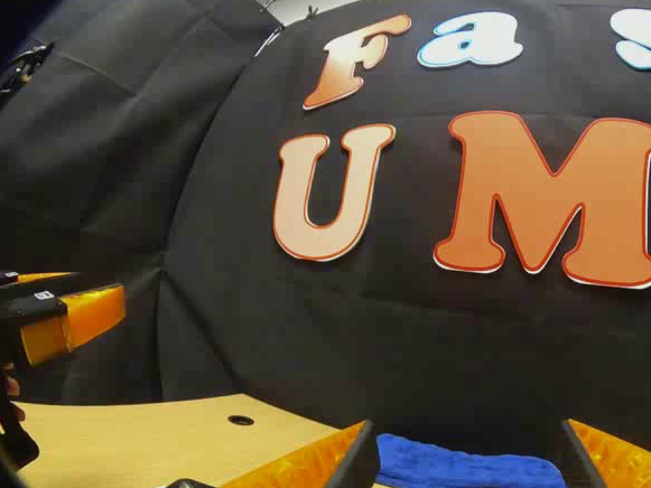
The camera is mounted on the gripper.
### Where along the depth axis is the surface at <350, 109>, counting from the camera? Answer in a sentence.
It's 72.3 cm away.

### what is distance between the surface at <529, 188> and the surface at <337, 71>
Tell me briefly.
60.9 cm or so.

### Camera distance of the surface at <500, 12>? Answer in a sentence.
It's about 61.2 cm away.

